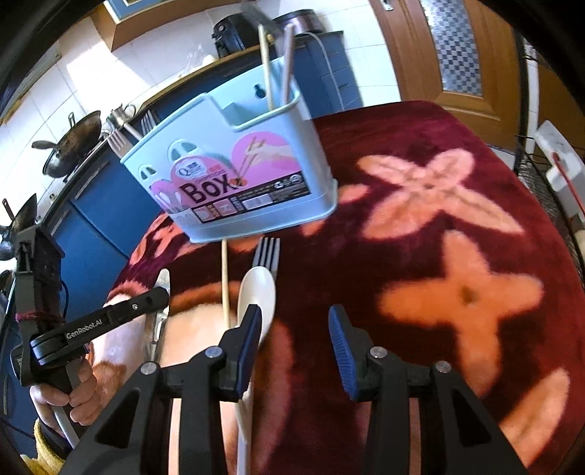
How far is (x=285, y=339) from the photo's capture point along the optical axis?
0.13 m

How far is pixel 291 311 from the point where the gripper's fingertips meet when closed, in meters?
0.02

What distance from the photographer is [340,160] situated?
248 millimetres

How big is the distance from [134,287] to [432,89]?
1560mm

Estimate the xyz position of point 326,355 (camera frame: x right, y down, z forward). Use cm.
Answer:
(1.9, 5.8, 11.7)

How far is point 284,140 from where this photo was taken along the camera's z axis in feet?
0.48

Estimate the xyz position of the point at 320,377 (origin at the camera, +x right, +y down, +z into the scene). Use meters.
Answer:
(0.015, 0.068, 0.110)

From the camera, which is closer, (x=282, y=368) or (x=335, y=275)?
(x=282, y=368)

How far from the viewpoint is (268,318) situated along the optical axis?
140mm

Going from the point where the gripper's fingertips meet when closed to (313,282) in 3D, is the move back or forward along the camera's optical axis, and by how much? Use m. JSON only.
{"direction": "forward", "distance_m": 0.025}

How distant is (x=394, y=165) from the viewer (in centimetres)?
20.8

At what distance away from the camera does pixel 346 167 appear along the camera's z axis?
0.24m

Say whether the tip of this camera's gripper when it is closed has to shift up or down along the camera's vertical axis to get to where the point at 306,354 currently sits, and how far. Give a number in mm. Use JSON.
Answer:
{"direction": "down", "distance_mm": 22}

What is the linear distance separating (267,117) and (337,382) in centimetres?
17.0

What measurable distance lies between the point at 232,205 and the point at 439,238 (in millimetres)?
176

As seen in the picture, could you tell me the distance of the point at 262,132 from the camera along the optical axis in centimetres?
14.3

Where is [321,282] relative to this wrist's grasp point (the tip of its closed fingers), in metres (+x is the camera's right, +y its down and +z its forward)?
(0.019, -0.017, 0.023)

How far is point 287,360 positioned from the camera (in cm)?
12.4

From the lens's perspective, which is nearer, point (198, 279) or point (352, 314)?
point (352, 314)

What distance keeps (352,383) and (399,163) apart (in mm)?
220

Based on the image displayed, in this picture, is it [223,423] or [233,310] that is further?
[233,310]

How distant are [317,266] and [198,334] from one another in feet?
0.36

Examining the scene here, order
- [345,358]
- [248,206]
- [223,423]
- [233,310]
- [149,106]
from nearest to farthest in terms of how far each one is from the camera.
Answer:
[345,358] → [223,423] → [233,310] → [248,206] → [149,106]

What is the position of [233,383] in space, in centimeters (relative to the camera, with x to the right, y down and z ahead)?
(-2.1, 4.5, 6.7)

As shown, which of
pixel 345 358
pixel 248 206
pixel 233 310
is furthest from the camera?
pixel 248 206

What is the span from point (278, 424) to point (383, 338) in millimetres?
76

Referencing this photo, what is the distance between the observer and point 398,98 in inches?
42.33
